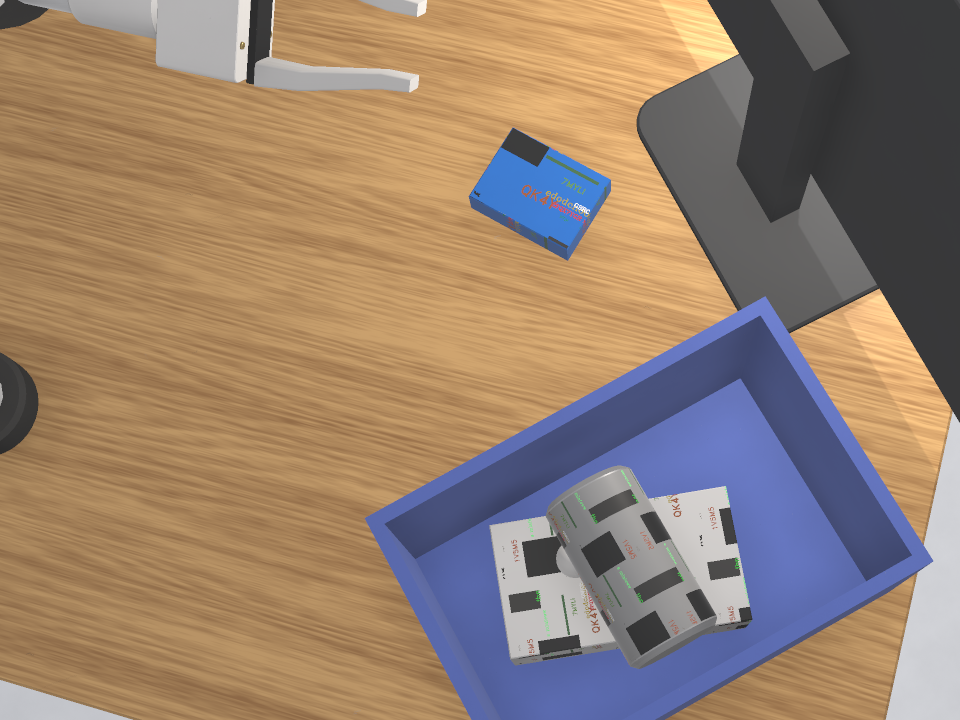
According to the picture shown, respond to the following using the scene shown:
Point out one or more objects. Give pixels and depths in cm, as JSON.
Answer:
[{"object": "monitor", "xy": [844, 129], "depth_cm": 104.1}, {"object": "box", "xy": [540, 193], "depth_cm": 122.3}]

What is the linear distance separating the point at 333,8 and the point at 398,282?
0.25 meters

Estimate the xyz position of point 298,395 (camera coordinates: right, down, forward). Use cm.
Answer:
(-14.1, 2.8, 122.5)

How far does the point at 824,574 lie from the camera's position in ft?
3.79

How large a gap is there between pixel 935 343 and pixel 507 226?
0.35 metres

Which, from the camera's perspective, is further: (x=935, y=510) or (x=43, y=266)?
(x=935, y=510)

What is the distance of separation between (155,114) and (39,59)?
115 millimetres

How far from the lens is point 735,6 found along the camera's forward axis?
113.9 cm

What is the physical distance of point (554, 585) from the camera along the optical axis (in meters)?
1.11

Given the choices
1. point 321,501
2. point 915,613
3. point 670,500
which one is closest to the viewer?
point 670,500

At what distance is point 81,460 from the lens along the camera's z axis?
4.020 feet

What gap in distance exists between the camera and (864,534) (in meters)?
1.08

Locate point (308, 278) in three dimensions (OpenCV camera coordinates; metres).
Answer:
(-0.136, -0.064, 1.249)

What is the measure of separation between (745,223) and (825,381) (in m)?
0.14

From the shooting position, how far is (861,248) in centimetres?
112.6

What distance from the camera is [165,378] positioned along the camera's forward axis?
4.059 ft

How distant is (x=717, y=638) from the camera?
3.770ft

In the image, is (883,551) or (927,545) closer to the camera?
(883,551)
